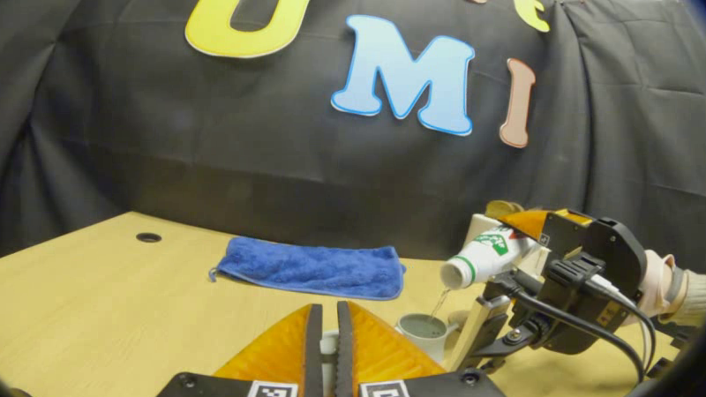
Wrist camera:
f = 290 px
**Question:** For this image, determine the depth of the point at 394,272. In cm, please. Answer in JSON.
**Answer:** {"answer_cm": 54.6}

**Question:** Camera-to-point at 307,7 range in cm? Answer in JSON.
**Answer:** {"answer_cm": 59.0}

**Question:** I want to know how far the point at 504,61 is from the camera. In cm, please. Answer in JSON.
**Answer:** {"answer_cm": 73.1}

